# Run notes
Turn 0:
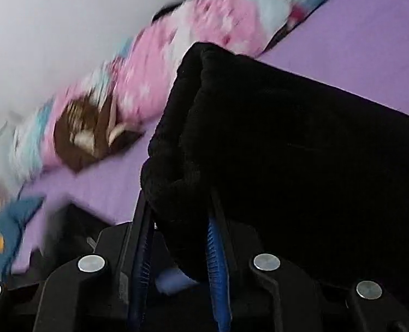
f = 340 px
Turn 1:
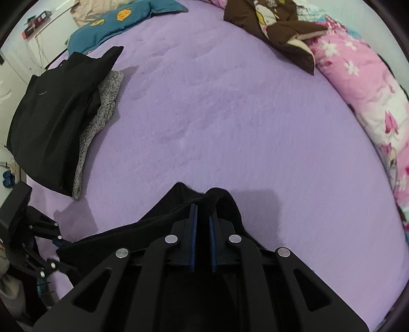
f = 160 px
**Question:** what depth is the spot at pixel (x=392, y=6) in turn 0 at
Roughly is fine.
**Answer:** Its depth is about 2ft.

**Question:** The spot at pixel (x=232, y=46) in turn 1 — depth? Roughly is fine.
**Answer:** About 1ft.

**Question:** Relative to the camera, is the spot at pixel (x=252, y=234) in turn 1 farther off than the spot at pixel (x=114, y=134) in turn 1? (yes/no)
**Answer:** no

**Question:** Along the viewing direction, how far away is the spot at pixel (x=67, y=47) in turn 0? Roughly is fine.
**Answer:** Approximately 5ft.

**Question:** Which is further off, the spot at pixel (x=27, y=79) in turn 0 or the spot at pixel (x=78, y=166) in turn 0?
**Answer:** The spot at pixel (x=27, y=79) in turn 0 is the more distant one.

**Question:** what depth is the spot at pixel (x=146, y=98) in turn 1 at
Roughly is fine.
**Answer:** Looks like 1ft.

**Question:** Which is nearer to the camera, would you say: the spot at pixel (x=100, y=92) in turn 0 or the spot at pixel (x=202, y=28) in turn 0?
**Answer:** Looks like the spot at pixel (x=202, y=28) in turn 0.

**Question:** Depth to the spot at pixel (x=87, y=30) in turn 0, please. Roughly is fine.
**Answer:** The camera is 5ft from the spot at pixel (x=87, y=30) in turn 0.

